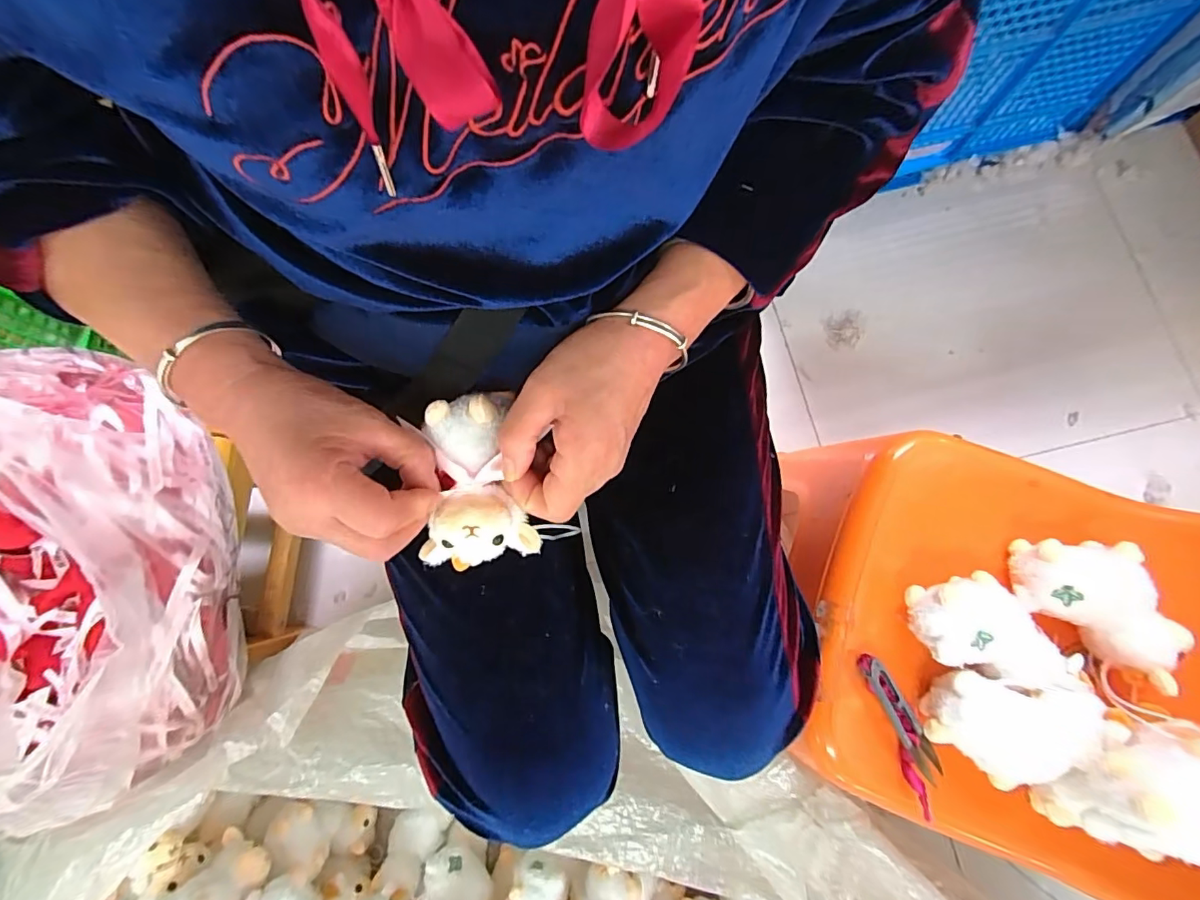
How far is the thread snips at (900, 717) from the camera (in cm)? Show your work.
Endpoints: (862, 655), (931, 781)
True span: about 11.6 cm
Span in pixels = sqrt((931 - 862)^2 + (781 - 655)^2) = 144 px
Focal length: about 510 px
Distance from the camera = focal length * true span / span in pixels = 510 * 11.6 / 144 = 41.1 cm
